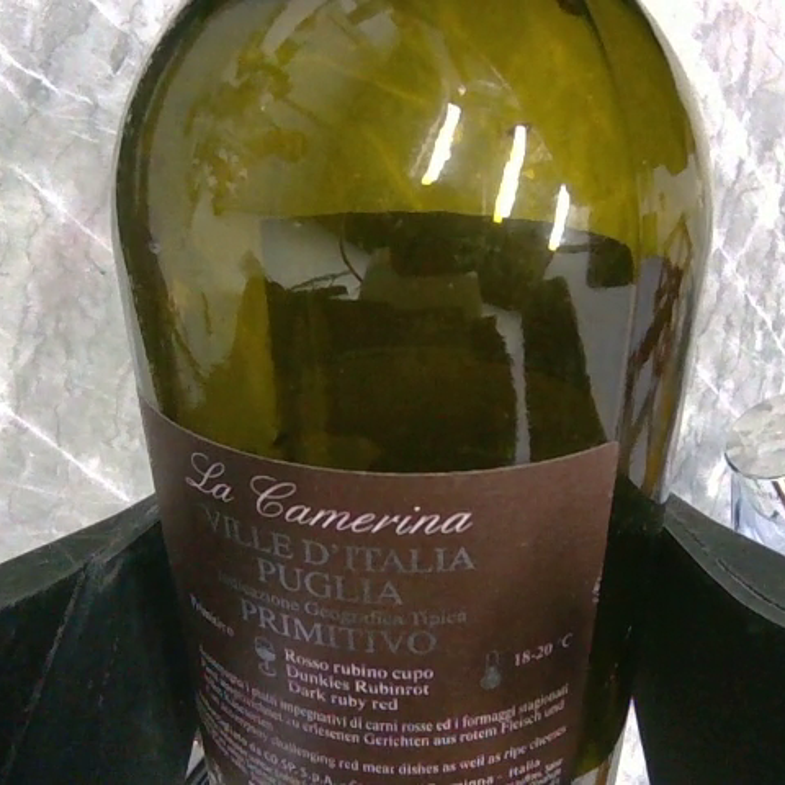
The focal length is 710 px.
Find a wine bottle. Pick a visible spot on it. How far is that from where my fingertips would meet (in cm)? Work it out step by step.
Where the fingertips would meet: pixel (420, 478), depth ≈ 14.9 cm
Wine bottle: pixel (412, 187), depth ≈ 6.5 cm
Ahead = object depth - fingertip depth = 6.5 - 14.9 = -8.4 cm
Right of the fingertips ≈ 0.3 cm
Down from the fingertips ≈ -3.7 cm
Total distance = √(ahead² + right² + down²) = √((-8.4)² + 0.3² + (-3.7)²) = 9.2 cm
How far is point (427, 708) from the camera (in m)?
0.079
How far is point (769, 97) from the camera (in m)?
0.258
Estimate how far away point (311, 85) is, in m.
0.065
